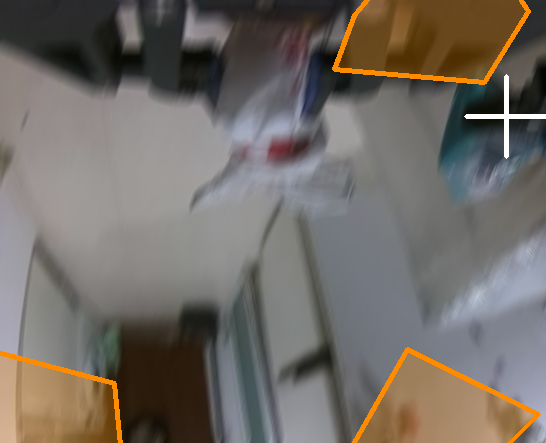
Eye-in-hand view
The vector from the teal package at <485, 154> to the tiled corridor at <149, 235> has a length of 155.7 centimeters.
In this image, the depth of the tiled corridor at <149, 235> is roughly 157.8 centimeters.
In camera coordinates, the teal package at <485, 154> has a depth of 19.1 centimeters.
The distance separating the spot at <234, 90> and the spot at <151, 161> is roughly 115.3 centimeters.
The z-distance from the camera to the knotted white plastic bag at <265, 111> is 11.2 centimeters.
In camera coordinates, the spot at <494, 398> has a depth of 102.7 centimeters.
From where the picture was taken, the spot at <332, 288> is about 114.1 centimeters away.
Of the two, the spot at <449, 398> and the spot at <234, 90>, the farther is the spot at <449, 398>.
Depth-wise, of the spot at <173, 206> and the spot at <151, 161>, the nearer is the spot at <151, 161>.
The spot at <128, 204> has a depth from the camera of 135.9 centimeters.
